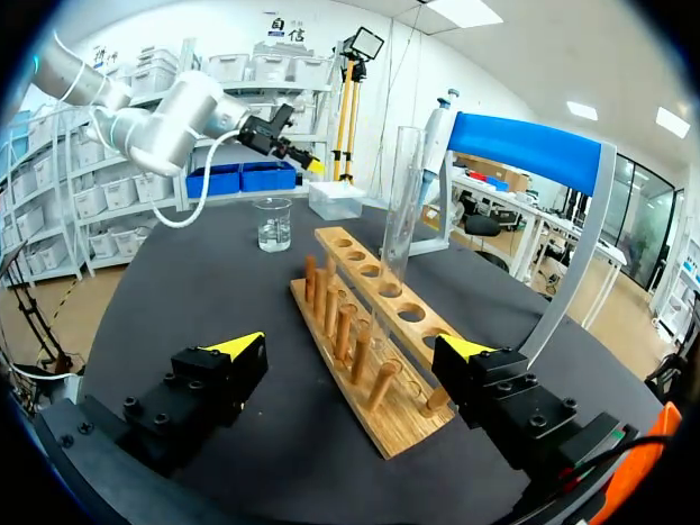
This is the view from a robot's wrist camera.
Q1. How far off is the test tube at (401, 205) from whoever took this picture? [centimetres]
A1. 15.7

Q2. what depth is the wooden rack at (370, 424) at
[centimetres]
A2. 15.3

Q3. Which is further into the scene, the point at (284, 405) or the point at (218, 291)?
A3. point at (218, 291)

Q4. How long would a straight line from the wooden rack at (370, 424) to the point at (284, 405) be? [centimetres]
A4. 7.5

